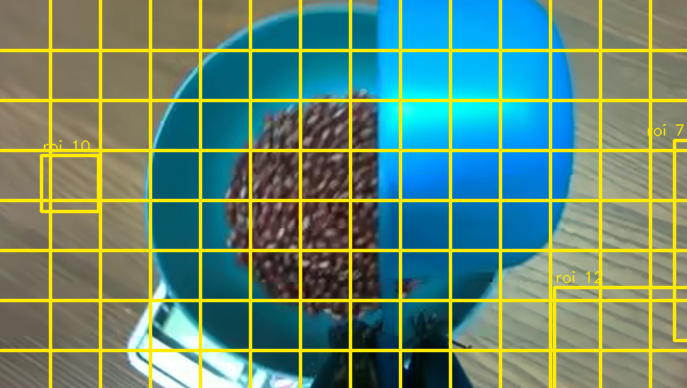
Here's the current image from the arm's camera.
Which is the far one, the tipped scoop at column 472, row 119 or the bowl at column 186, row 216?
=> the bowl
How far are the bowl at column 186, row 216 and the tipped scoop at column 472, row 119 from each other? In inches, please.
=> 8.1 inches
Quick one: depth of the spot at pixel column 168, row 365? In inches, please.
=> 12.9 inches
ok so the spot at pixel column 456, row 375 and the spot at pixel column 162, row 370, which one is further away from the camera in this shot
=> the spot at pixel column 162, row 370
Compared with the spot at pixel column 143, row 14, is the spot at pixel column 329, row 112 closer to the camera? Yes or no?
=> yes
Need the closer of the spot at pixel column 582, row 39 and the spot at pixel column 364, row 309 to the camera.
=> the spot at pixel column 364, row 309
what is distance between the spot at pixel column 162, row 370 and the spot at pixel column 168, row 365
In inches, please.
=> 0.2 inches
